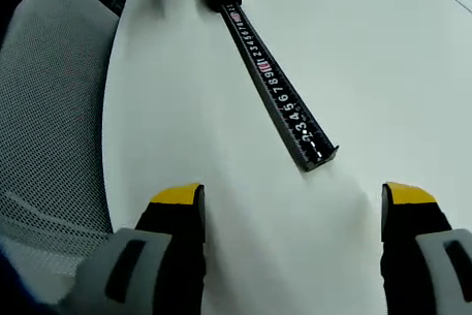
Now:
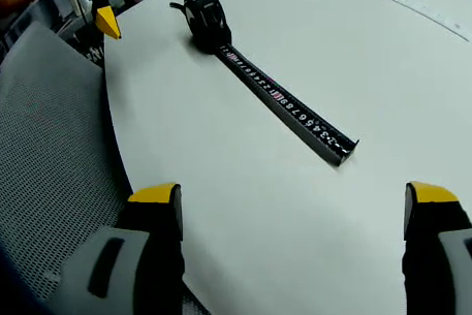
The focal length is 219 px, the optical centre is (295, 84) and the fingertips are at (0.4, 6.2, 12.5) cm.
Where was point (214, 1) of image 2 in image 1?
out of view
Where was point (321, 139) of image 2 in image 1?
[294, 132]
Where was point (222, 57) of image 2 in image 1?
[225, 15]
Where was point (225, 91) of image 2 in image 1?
[216, 52]
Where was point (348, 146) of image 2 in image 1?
[325, 150]
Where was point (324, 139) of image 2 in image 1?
[298, 133]
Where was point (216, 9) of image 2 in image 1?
out of view
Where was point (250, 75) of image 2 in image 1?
[244, 39]
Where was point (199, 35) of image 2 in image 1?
out of view
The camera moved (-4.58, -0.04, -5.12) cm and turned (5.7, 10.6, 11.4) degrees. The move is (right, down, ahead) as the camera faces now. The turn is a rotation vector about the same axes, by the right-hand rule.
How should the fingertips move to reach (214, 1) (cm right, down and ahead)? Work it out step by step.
Same point in image 1: out of view, so can't triangulate
Depth by eye ≈ 28.1 cm
Right of the camera ≈ -11.5 cm
Down from the camera ≈ -11.8 cm
From the fingertips = (right, down, depth) - fingertips = (-11.5, -11.8, 28.1) - (0.4, 6.2, 12.5) = (-11.9, -18.0, 15.6) cm
Between the fingers? no
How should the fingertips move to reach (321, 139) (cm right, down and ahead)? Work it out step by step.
Same point in image 1: (294, 132)
Lens distortion: small
Without the rotation = (294, 132) rotated by (-5.7, -10.6, -11.4) degrees = (265, 160)
Shift in x = 265 - 321 = -56 px
Pixels from centre = 265 - 295 = -30 px
Depth = (focal length · move right - pixels from centre · move ahead) / shift = (219 · (-4.58) - (-30) · (-5.12)) / (-56) = (-1003.02 - 153.6) / (-56) = -1156.62 / (-56) = 20.7 cm
Right of the camera ≈ 2.6 cm
Down from the camera ≈ 5.5 cm
From the fingertips = (right, down, depth) - fingertips = (2.6, 5.5, 20.7) - (0.4, 6.2, 12.5) = (2.2, -0.7, 8.2) cm
Between the fingers? no
